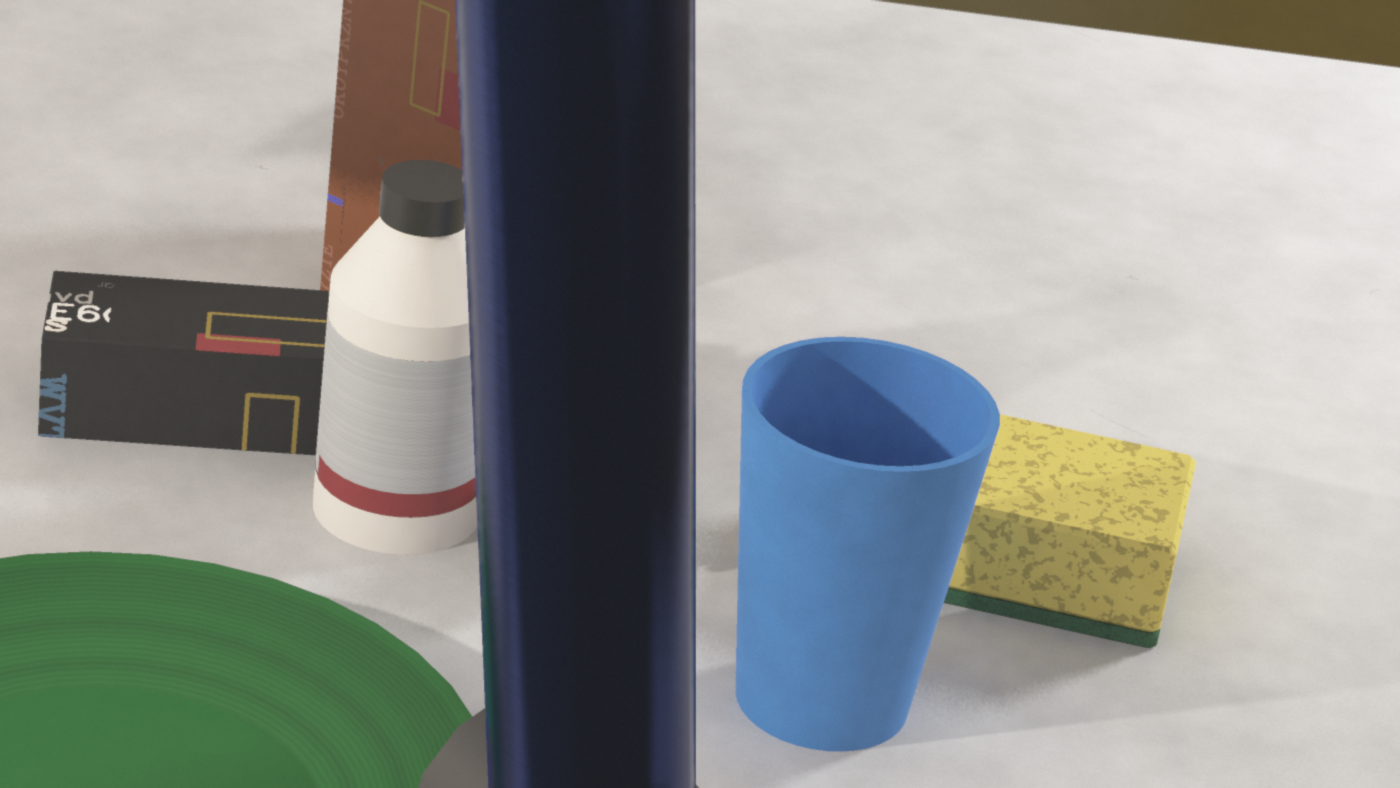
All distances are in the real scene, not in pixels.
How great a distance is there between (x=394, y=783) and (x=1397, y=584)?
0.396 m

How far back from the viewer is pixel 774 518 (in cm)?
117.5

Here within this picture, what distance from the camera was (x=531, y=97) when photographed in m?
0.773

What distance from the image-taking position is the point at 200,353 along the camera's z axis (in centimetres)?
130.9

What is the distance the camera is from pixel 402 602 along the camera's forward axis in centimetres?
126.1

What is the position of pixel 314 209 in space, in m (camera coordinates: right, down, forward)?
(-0.152, -0.073, 1.491)

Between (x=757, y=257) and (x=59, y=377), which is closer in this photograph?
(x=59, y=377)

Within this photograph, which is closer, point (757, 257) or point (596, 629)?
point (596, 629)

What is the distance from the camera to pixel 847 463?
1150 mm

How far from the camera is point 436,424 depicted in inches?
49.68

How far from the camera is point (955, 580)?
1.294 metres

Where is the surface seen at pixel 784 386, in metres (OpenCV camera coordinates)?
(0.027, -0.002, 1.211)

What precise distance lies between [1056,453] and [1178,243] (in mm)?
264

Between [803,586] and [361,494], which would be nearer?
[803,586]

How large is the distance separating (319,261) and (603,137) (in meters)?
0.690

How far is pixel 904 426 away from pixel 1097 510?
0.098 meters

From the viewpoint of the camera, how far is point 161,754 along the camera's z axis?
1166mm
